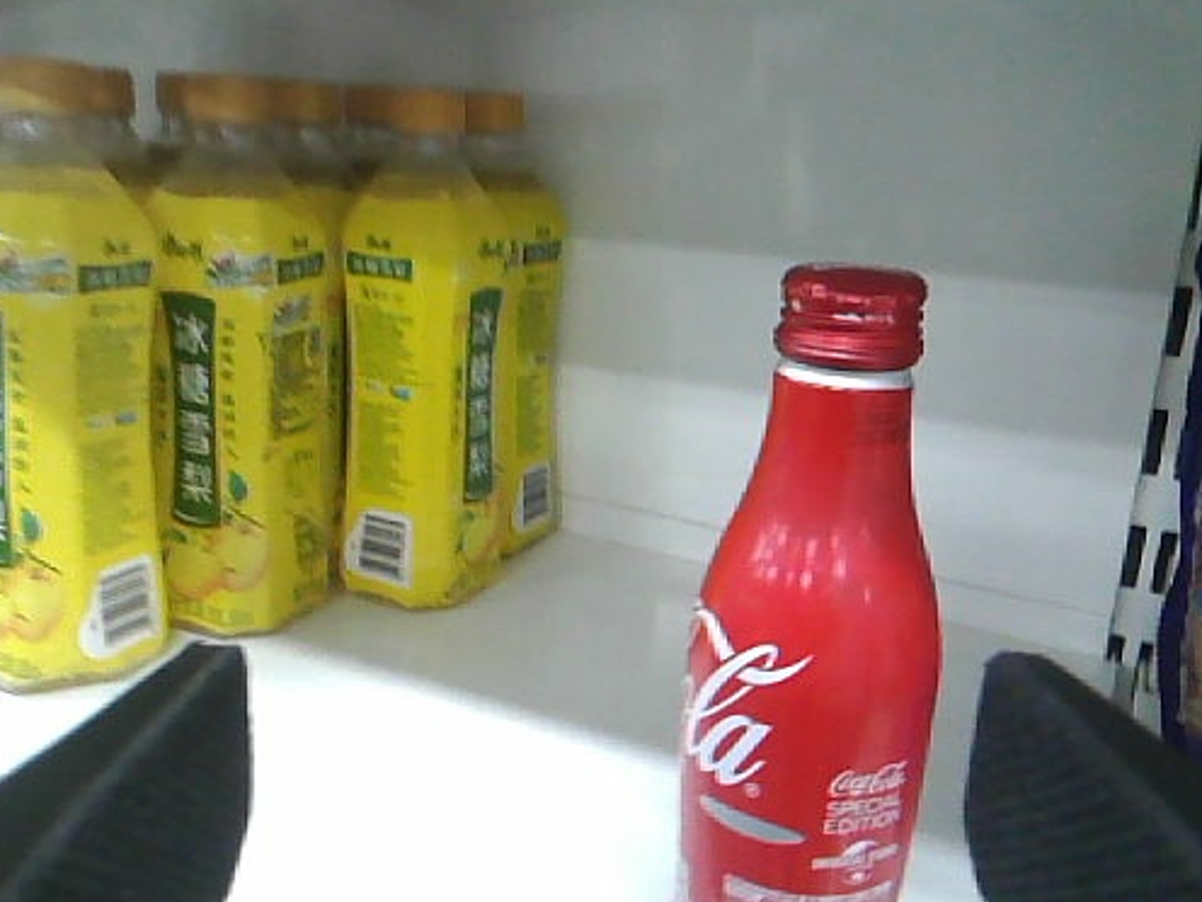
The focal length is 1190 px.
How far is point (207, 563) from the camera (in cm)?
46.7
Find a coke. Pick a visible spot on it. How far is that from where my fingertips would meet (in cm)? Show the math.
Where the fingertips would meet: at (618, 732), depth: about 12.0 cm
Coke: at (805, 694), depth: about 22.9 cm
Ahead = object depth - fingertip depth = 22.9 - 12.0 = 10.9 cm
Right of the fingertips: about 3.6 cm
Down from the fingertips: about 2.0 cm
Distance = sqrt(ahead^2 + right^2 + down^2) = sqrt(10.9^2 + 3.6^2 + 2.0^2) = 11.7 cm
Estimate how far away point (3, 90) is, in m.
0.392
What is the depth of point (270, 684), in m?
0.444
